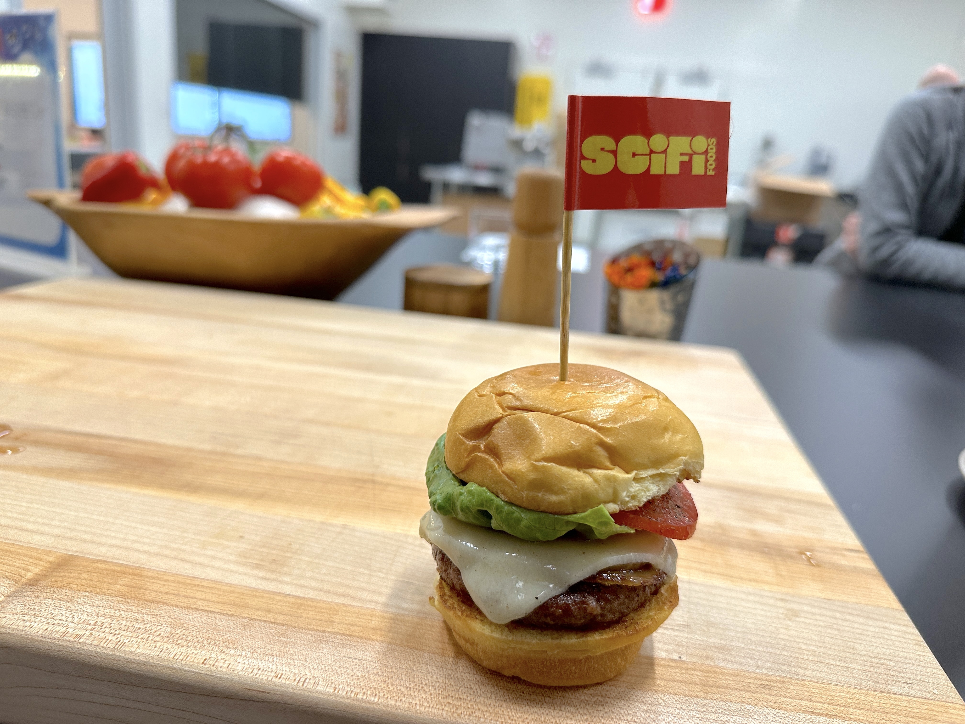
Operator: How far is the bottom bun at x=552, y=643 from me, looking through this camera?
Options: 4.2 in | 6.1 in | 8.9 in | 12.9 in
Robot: 8.9 in
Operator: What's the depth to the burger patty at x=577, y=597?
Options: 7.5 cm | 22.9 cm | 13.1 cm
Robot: 22.9 cm
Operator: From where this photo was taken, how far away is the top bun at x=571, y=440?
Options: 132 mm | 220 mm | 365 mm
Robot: 220 mm
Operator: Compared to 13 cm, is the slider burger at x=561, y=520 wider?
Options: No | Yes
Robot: No
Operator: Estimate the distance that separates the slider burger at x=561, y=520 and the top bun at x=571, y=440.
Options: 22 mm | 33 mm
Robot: 22 mm
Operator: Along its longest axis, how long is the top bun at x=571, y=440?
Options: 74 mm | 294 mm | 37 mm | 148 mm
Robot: 74 mm
